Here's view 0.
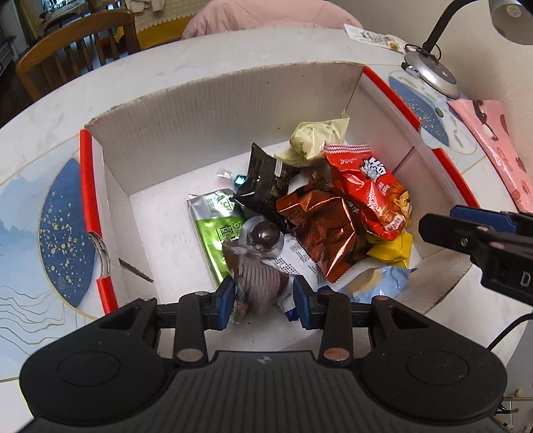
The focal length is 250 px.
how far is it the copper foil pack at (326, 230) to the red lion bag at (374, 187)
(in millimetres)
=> 53
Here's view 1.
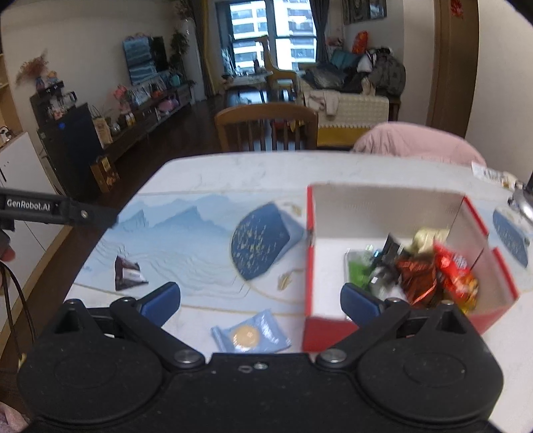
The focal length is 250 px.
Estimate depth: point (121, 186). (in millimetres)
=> 2087
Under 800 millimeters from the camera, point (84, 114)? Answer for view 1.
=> no
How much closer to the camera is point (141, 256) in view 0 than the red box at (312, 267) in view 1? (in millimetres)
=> 45
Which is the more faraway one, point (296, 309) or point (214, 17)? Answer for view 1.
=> point (214, 17)
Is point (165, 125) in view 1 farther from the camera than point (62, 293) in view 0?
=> yes
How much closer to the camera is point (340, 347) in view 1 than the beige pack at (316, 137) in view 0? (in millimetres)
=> 169
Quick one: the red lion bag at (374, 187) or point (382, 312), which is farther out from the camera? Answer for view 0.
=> red lion bag at (374, 187)
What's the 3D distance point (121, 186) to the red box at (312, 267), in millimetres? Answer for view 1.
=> 2349
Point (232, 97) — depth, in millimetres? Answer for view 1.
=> 3869
